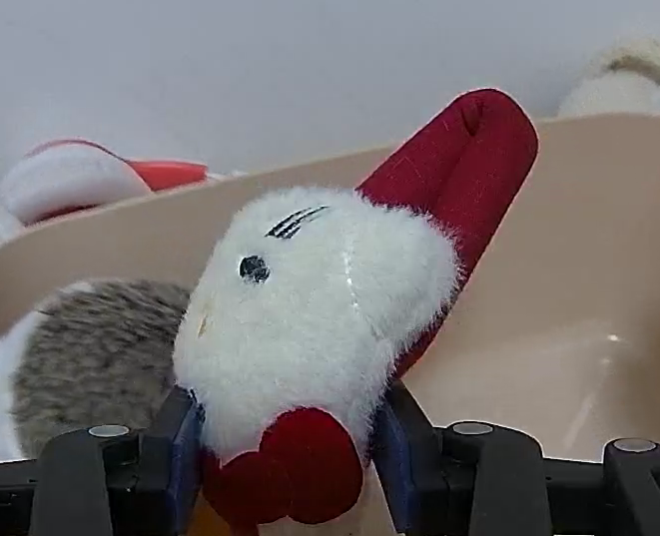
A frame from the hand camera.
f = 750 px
For this image, determine the depth of the spot at pixel (61, 245). Use cm. Answer in a sentence.
I'd estimate 24.9 centimeters.
Find the beige bin. Give the pixel, then the depth in cm.
(614, 255), 33.4 centimeters
Now find how far the white plush toy at (315, 304) is from the spot at pixel (533, 138). Use cm. Tell me briefly.
Straight line: 6.8 centimeters.
